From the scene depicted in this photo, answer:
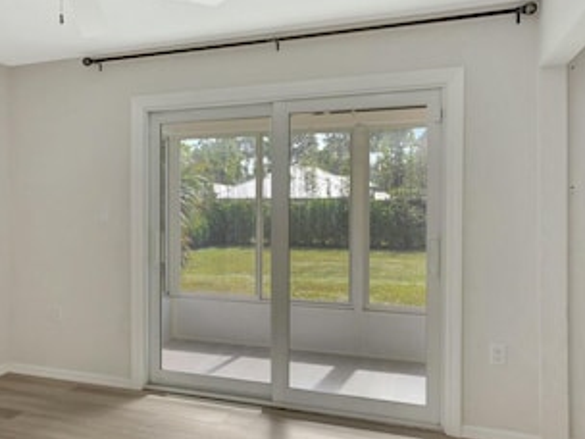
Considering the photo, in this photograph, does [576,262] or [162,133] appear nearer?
[576,262]

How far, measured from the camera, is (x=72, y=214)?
4.20m

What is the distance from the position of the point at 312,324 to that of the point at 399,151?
50.3 inches

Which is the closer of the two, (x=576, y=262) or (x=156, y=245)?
(x=576, y=262)

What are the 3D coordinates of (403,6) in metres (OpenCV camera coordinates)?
(0.61, -1.26, 3.53)

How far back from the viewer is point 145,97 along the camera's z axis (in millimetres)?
4046

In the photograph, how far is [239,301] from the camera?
408 centimetres

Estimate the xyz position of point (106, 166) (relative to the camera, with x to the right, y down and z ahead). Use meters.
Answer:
(-1.45, -0.41, 4.14)

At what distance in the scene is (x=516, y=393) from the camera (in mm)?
3589

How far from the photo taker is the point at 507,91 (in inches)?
142

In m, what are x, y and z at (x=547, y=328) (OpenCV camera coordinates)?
(1.37, 0.61, 3.51)

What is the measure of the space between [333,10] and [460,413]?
254 cm

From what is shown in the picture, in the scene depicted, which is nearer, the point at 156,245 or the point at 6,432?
the point at 6,432

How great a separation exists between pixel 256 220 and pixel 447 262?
1.25 meters

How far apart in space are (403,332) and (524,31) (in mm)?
1918

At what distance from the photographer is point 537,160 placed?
3.54 metres

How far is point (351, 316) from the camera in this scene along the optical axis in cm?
388

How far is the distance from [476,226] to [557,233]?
1.30ft

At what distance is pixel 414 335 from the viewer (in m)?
3.81

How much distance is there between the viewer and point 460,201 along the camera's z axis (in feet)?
11.9

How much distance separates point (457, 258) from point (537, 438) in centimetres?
108
